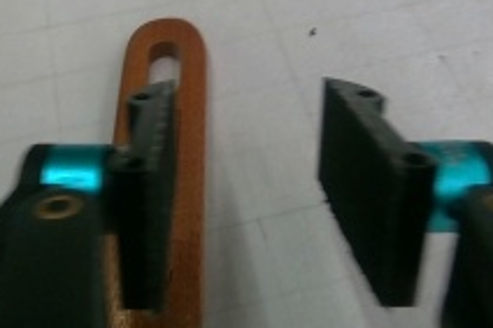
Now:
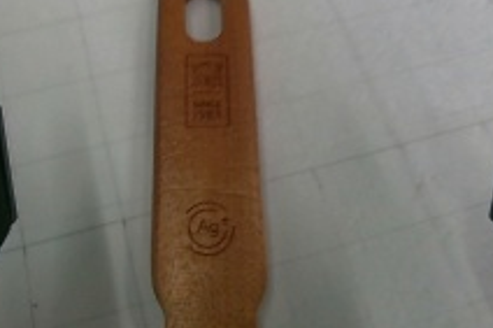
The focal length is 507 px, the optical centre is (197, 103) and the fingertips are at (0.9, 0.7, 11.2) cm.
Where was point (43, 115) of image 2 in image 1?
[11, 163]
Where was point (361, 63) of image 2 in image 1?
[312, 120]
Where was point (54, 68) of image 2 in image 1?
[27, 121]
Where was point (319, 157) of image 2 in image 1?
[266, 207]
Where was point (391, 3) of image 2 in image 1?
[345, 64]
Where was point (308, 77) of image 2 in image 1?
[260, 132]
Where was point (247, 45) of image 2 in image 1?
[200, 101]
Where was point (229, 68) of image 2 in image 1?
[181, 123]
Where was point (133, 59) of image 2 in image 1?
[99, 113]
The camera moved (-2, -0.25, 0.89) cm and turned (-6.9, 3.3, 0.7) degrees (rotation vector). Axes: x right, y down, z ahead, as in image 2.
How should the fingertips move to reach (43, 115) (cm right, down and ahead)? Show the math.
Match in image 1: (11, 163)
Lens distortion: small
With the camera's turn undone = (11, 163) rotated by (6.9, -3.3, -0.7) degrees = (-21, 105)
Disparity in x = -21 - 43 = -64 px
Pixels from centre = -21 - 197 = -218 px
Depth = (focal length · move right - pixels from centre · move ahead) / disparity = (507 · (-2) - (-218) · 0.89) / (-64) = (-1014 - (-194.02)) / (-64) = -819.98 / (-64) = 12.8 cm
Right of the camera = (x - centre x) · depth / focal length = (43 - 197) · 12.8 / 507 = -3.9 cm
Down from the camera = (y - centre y) · depth / focal length = (115 - 103) · 12.8 / 507 = 0.3 cm
From the fingertips = (right, down, depth) - fingertips = (-3.9, 0.3, 12.8) - (0.9, 0.7, 11.2) = (-4.8, -0.4, 1.6) cm
Is that point where the fingertips would close? no
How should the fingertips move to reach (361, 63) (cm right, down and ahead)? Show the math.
Match in image 1: (312, 120)
Lens distortion: small
With the camera's turn undone = (312, 120) rotated by (6.9, -3.3, -0.7) degrees = (282, 58)
Disparity in x = 282 - 361 = -79 px
Pixels from centre = 282 - 197 = 85 px
Depth = (focal length · move right - pixels from centre · move ahead) / disparity = (507 · (-2) - 85 · 0.89) / (-79) = (-1014 - 75.65) / (-79) = -1089.65 / (-79) = 13.8 cm
Right of the camera = (x - centre x) · depth / focal length = (361 - 197) · 13.8 / 507 = 4.5 cm
Down from the camera = (y - centre y) · depth / focal length = (63 - 103) · 13.8 / 507 = -1.1 cm
From the fingertips = (right, down, depth) - fingertips = (4.5, -1.1, 13.8) - (0.9, 0.7, 11.2) = (3.6, -1.8, 2.6) cm
Is that point where the fingertips would close? no
